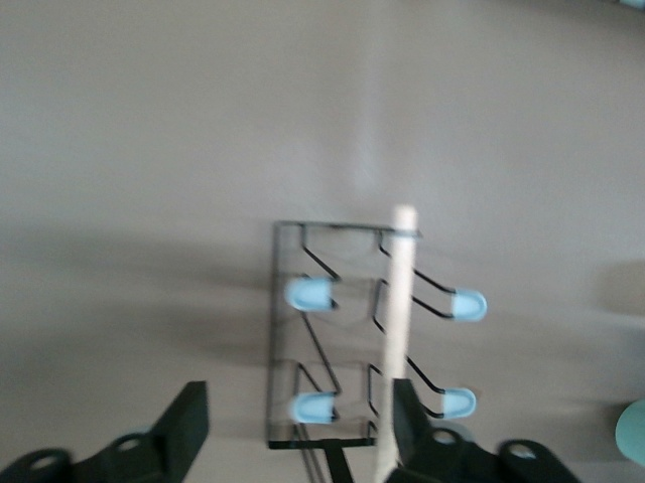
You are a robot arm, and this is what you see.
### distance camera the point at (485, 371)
43.1 centimeters

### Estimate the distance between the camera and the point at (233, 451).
39.2 centimeters

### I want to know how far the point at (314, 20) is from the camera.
37.5 centimeters

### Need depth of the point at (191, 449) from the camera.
13.8 centimeters

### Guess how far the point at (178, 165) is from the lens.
36.5 centimeters

